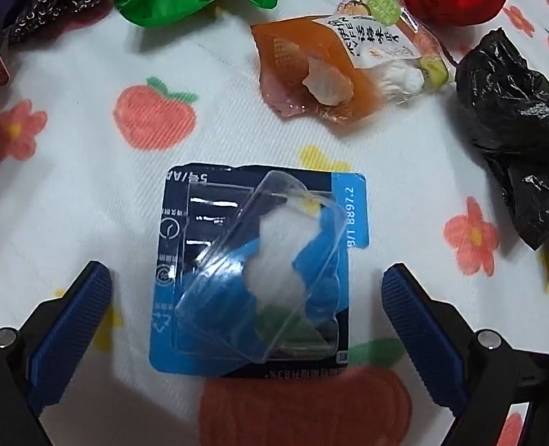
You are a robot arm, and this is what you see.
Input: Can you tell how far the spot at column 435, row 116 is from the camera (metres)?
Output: ~0.149 m
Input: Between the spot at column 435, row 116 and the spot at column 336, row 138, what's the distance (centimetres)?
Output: ~5.6 cm
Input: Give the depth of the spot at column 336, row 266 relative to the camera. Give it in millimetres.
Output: ~124 mm
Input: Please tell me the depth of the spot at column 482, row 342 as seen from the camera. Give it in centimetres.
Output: ~7.4 cm
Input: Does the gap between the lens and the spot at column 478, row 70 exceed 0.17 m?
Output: no
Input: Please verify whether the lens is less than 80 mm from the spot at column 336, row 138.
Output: no
